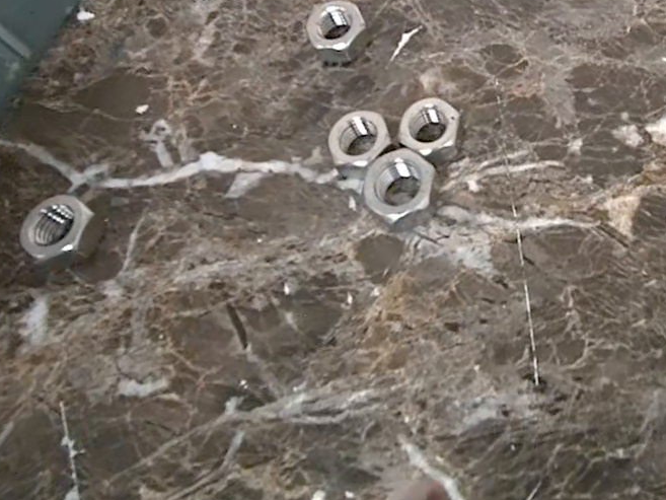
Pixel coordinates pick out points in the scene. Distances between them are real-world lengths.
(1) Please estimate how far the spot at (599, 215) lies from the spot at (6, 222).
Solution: 8.3 in
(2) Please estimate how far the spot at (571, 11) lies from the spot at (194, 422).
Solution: 7.4 in
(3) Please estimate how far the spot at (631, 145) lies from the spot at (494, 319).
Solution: 3.0 in
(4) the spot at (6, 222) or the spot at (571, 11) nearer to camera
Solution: the spot at (571, 11)
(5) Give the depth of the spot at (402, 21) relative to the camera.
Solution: 10.9 in
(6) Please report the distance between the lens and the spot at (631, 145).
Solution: 8.9 in
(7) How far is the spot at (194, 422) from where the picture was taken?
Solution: 9.7 in
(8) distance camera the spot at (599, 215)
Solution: 8.8 in
